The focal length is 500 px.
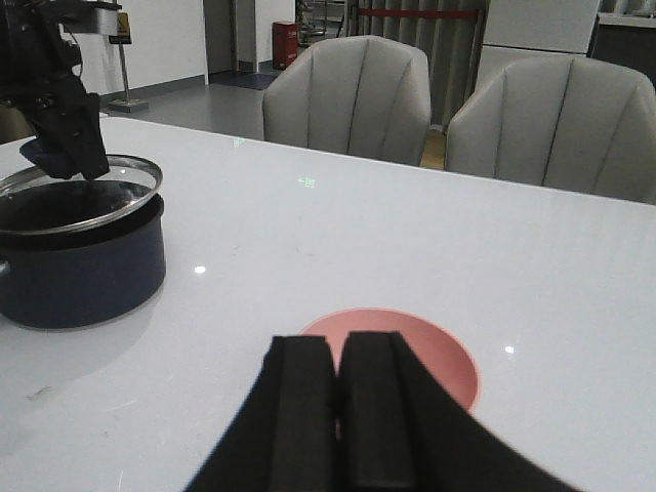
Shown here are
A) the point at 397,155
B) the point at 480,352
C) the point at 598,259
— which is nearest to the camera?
the point at 480,352

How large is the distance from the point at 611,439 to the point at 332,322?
226 mm

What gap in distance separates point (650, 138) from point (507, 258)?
67.6cm

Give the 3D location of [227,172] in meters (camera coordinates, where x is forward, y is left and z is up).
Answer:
(0.860, 0.167, 0.105)

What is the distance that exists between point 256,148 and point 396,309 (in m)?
0.570

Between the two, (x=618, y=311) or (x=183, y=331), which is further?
(x=618, y=311)

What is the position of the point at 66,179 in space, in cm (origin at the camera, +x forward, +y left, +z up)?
(48.6, 24.8, 5.2)

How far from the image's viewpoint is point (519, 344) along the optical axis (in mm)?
477

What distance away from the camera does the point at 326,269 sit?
23.10 inches

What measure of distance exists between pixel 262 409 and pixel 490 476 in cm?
3.7

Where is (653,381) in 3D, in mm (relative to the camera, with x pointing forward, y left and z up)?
(441, -285, -128)

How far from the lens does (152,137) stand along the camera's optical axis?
1.022 meters

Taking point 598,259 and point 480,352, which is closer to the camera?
point 480,352

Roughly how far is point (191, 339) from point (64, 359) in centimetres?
10.4

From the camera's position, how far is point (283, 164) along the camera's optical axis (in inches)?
35.86

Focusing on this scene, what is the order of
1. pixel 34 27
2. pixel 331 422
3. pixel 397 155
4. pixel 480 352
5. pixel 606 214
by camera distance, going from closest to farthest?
pixel 331 422 < pixel 34 27 < pixel 480 352 < pixel 606 214 < pixel 397 155

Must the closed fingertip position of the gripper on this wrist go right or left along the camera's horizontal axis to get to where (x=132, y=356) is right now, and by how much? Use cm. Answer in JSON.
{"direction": "left", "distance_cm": 16.9}

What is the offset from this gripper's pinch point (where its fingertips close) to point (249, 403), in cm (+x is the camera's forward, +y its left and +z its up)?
(-2.9, 1.6, 0.3)

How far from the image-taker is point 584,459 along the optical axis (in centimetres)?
36.4

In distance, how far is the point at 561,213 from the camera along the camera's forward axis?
0.762m

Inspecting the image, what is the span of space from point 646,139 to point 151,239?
105.2cm

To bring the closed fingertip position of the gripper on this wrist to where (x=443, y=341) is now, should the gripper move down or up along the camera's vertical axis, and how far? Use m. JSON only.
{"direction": "down", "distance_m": 0.052}

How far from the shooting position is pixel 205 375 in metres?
0.422

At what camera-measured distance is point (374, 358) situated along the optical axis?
0.326 feet

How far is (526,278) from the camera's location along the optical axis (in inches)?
23.10

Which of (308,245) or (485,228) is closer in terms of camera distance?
(308,245)

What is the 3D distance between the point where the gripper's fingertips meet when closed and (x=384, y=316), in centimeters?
30.4
